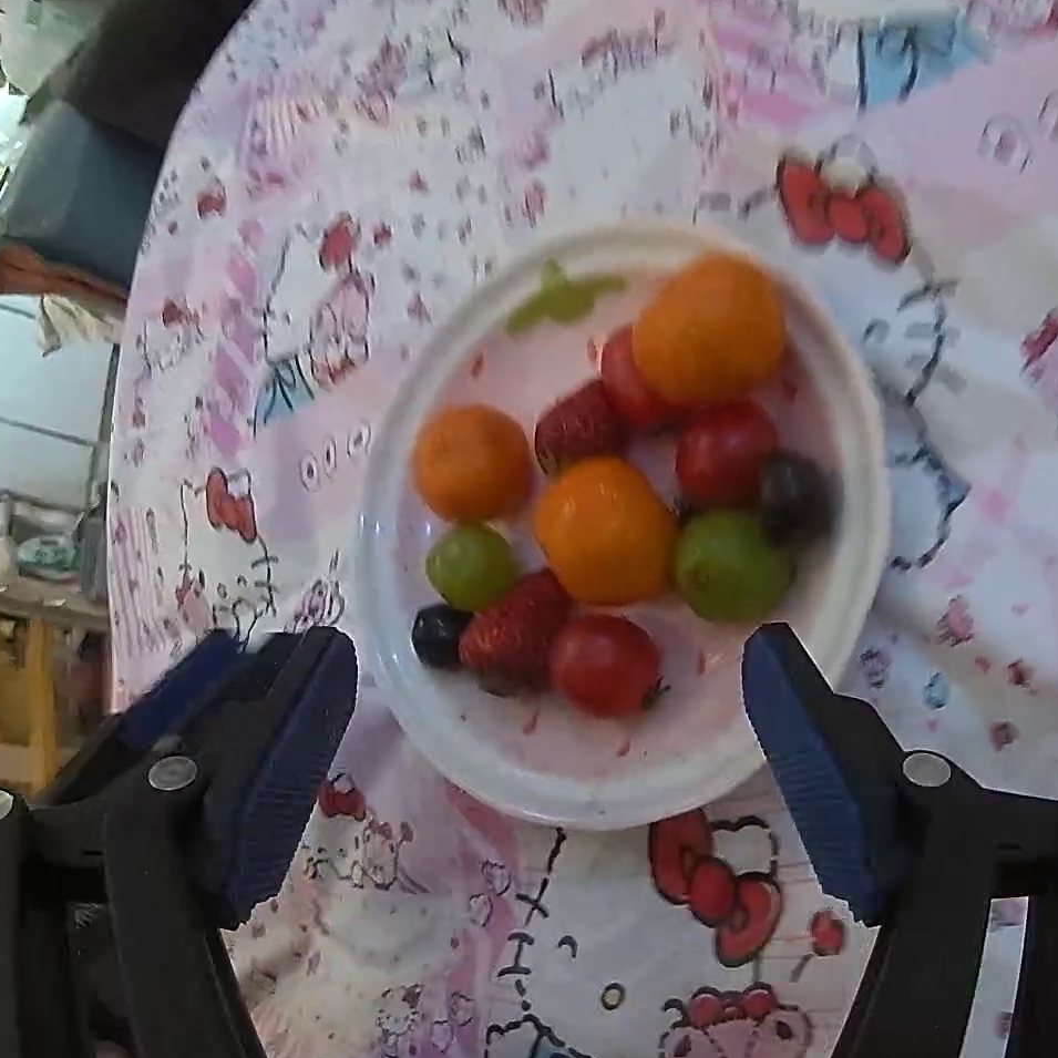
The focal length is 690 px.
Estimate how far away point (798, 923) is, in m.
0.147
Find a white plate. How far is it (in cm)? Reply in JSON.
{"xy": [542, 760], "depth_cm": 20.7}
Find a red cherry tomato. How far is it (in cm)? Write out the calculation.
Position in the image: (622, 380)
Endpoints: (607, 341), (656, 427)
Span in the image = sqrt((656 - 607)^2 + (427 - 341)^2) = 99 px
Physical span: about 3.2 cm
Distance from the camera = focal length * physical span / span in the image = 690 * 3.2 / 99 = 22.3 cm
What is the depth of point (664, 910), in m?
0.173
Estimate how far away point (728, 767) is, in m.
0.161
